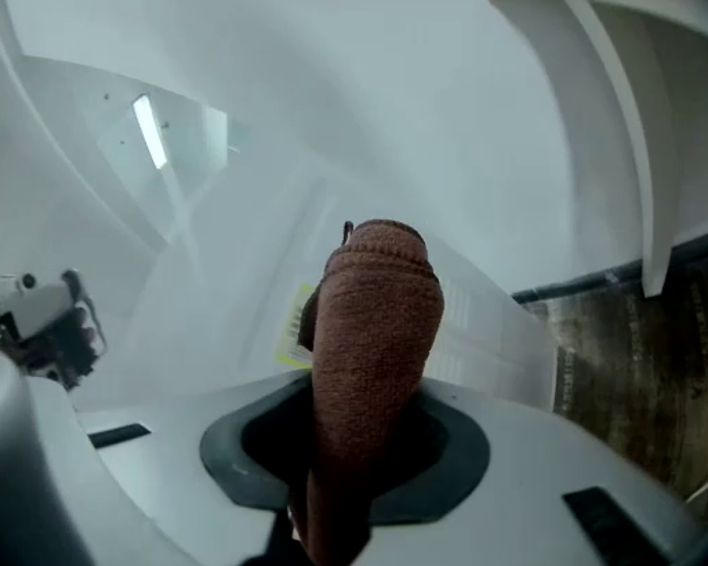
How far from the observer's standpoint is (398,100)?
8.78 inches

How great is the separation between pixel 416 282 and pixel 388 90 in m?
0.291

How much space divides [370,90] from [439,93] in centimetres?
9.3

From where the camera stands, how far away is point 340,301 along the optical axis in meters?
0.076

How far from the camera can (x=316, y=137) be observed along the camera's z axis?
31.0cm

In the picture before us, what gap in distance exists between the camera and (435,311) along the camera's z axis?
0.079 m

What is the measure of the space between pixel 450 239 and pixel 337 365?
1.506 ft

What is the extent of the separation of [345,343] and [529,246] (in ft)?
1.651

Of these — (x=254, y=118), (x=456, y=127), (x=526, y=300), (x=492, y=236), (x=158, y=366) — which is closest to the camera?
(x=158, y=366)

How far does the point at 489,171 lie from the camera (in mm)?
276

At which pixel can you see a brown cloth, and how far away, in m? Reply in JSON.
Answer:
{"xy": [374, 311], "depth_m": 0.073}

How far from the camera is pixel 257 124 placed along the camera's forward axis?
30.4 cm

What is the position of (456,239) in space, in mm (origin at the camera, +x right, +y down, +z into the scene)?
(233, -96, 444)

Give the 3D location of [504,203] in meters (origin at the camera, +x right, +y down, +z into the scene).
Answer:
(0.272, -0.137, 0.316)

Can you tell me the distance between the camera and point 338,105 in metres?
0.249

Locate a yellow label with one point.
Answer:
(296, 327)

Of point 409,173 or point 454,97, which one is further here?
point 409,173

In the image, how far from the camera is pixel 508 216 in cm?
33.6

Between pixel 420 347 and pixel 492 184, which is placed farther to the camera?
pixel 492 184
